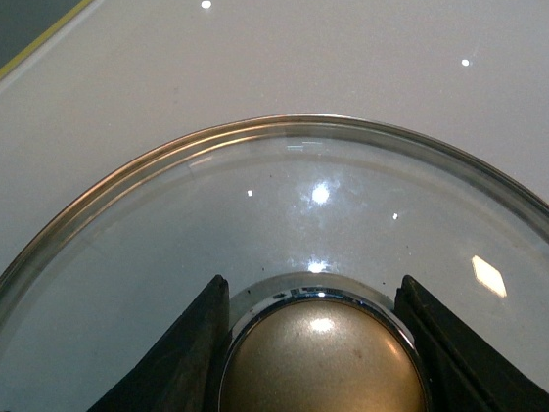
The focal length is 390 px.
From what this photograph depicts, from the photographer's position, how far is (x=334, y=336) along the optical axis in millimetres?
78

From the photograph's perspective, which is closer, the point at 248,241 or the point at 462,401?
the point at 462,401

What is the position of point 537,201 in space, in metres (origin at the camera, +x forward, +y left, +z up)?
(0.152, -0.103, 0.002)

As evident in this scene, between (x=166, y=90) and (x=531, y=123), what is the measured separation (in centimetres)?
19.4

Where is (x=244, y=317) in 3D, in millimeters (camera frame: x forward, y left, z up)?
(81, 6, -23)

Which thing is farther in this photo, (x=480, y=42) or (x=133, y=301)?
(x=480, y=42)

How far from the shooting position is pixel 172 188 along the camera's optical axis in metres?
0.171

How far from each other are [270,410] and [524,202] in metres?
0.136

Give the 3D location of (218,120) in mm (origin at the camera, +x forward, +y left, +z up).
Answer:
(201, 29, 44)

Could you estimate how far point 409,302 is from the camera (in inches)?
3.46

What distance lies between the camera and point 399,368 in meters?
0.076

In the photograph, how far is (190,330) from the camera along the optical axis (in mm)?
75

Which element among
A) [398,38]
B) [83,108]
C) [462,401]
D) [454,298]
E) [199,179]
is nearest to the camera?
[462,401]

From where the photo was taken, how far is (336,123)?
0.581 feet

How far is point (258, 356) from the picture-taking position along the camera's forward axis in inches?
3.00

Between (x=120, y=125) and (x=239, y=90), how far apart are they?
0.065m

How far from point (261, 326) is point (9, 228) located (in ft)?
0.477

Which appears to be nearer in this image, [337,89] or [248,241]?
[248,241]

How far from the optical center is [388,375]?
0.246 feet

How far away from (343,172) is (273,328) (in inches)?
4.19

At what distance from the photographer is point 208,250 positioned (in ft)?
0.533

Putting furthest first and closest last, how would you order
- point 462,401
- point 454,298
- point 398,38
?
1. point 398,38
2. point 454,298
3. point 462,401

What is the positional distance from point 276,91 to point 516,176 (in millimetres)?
126
